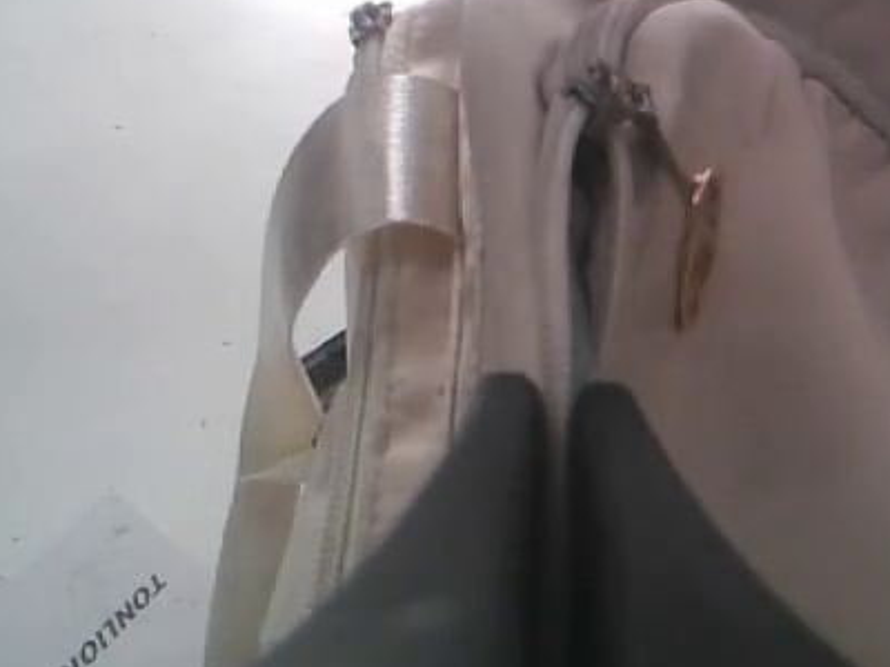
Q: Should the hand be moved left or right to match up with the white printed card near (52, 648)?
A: Left.
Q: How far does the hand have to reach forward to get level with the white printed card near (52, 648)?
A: 0.130 metres.
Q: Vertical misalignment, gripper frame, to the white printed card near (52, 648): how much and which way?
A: Down: 0.148 metres.
